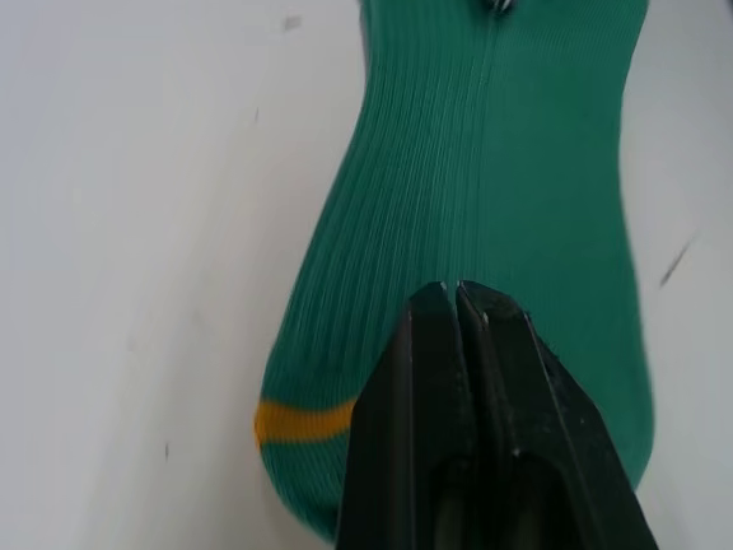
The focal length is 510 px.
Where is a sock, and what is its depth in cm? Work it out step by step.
Location: (479, 173)
Endpoints: (310, 242), (626, 238)
Apparent size = sqrt((626 - 310)^2 + (242 - 238)^2) = 316 px
True size: about 8.4 cm
Depth = focal length * true size / apparent size = 510 * 8.4 / 316 = 13.6 cm
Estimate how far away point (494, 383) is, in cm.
6.3
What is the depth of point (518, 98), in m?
0.15
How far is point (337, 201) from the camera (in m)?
0.12
